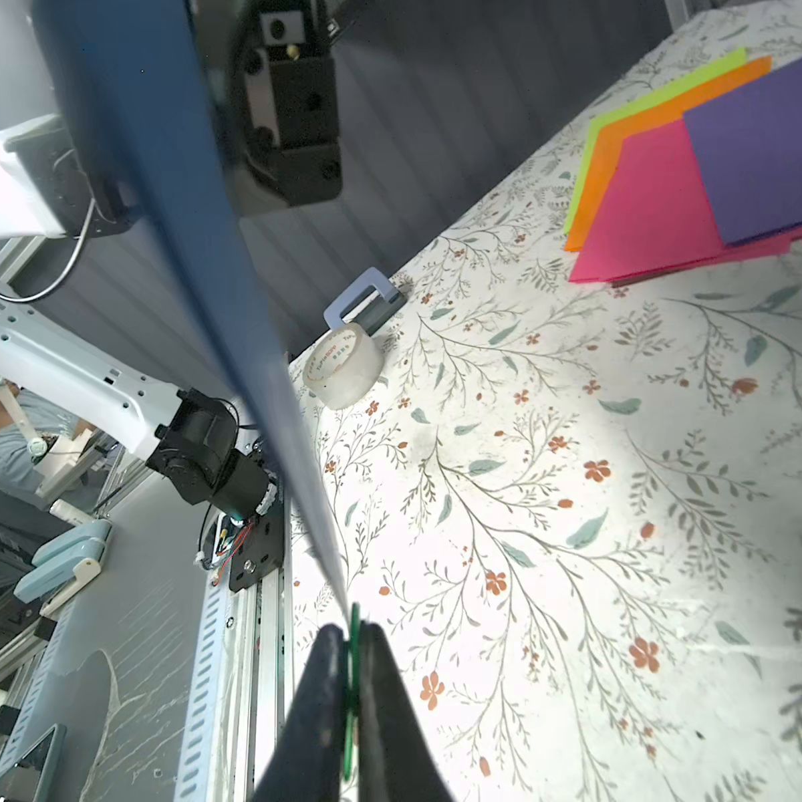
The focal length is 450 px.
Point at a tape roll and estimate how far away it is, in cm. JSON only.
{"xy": [345, 360], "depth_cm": 52.1}
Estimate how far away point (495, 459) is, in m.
0.36
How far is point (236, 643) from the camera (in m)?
0.42
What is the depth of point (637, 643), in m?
0.23
